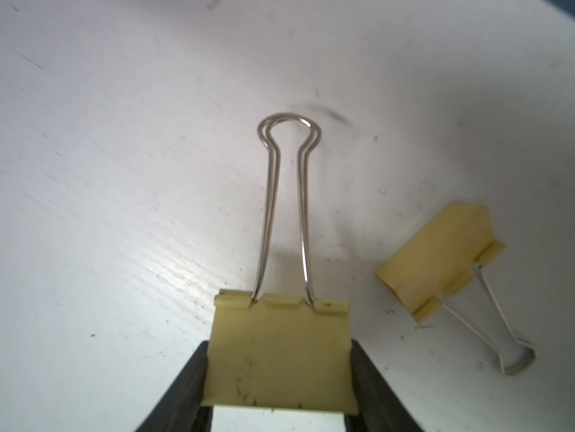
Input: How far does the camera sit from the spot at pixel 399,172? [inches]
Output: Around 4.8 in.
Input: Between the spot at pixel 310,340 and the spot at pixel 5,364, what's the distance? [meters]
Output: Around 0.175 m.
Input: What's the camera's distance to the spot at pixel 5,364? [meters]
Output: Around 0.128 m.
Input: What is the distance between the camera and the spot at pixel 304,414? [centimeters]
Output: Around 12.6 cm.
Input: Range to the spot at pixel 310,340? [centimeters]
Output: Around 8.2 cm.
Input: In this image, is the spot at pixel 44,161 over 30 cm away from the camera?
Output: No.
